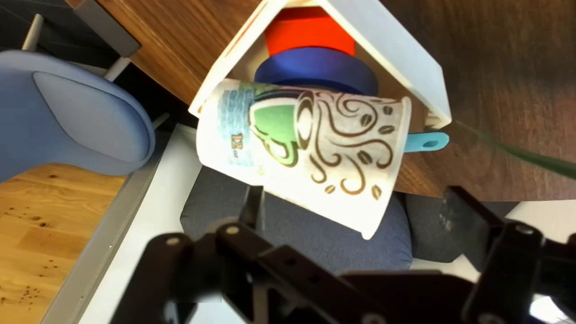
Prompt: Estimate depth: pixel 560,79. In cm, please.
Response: The camera is 24.4 cm from pixel 560,79.

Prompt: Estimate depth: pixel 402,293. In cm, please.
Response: The camera is 8.7 cm from pixel 402,293.

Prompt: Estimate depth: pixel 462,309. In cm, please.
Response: The camera is 7.9 cm from pixel 462,309.

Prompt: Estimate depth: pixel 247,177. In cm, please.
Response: The camera is 20.1 cm from pixel 247,177.

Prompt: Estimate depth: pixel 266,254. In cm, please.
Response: The camera is 9.4 cm from pixel 266,254.

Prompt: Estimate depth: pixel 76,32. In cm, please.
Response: The camera is 154.3 cm from pixel 76,32.

